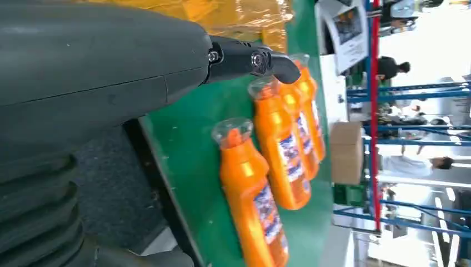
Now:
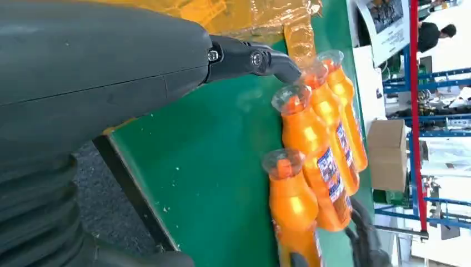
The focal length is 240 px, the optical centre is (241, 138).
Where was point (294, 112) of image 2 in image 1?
[264, 97]
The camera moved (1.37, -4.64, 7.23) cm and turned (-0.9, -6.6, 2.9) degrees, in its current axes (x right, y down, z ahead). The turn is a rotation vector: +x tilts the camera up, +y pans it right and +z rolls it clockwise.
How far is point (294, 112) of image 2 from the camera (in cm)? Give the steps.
Same point in image 1: (264, 97)
Lens distortion: small
With the camera's turn undone = (264, 97) rotated by (0.9, 6.6, -2.9) degrees = (290, 91)
Disparity in y = 91 - 112 = -21 px
Pixels from centre = 91 - 138 = -47 px
Depth = (focal length * move down - pixels from centre * move ahead) / disparity = (240 * (-4.64) - (-47) * 7.23) / (-21) = (-1113.6 - (-339.81)) / (-21) = -773.79 / (-21) = 36.8 cm
